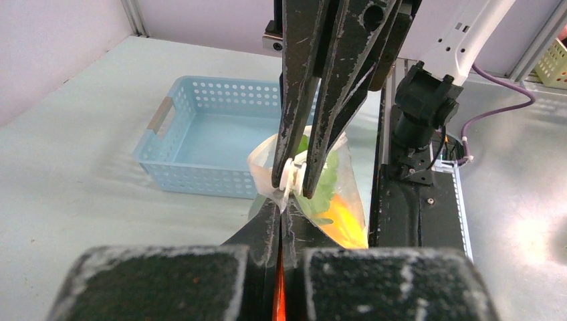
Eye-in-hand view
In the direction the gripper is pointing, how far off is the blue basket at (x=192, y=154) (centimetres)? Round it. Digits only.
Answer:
26
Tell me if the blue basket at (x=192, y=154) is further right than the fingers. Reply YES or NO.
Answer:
NO
